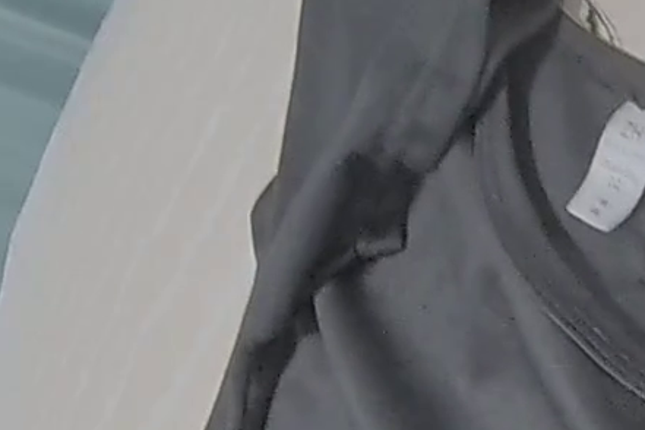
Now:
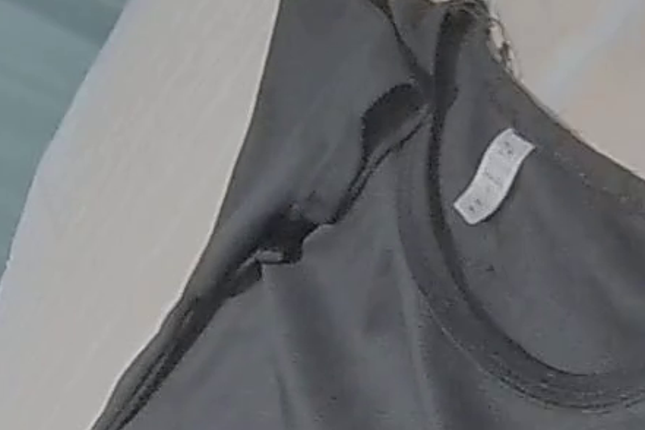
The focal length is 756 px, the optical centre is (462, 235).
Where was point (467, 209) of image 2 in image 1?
[589, 213]
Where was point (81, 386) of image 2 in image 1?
out of view
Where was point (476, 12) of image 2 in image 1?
out of view
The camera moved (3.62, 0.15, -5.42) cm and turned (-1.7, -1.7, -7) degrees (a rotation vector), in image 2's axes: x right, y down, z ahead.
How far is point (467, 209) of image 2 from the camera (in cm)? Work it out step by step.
Same point in image 1: (589, 213)
Lens distortion: small
With the camera's turn undone = (589, 213) rotated by (1.7, 1.7, 7) degrees = (615, 208)
Parallax in x = 615 - 467 = 148 px
Pixels from centre = 615 - 462 = 153 px
Depth = (focal length × move right - pixels from centre × move ahead) / parallax = (756 × 3.62 - 153 × (-5.42)) / 148 = (2736.72 - (-829.26)) / 148 = 3565.98 / 148 = 24.1 cm
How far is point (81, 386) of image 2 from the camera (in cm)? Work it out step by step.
Same point in image 1: out of view, so can't triangulate
Estimated depth ≈ 54.7 cm
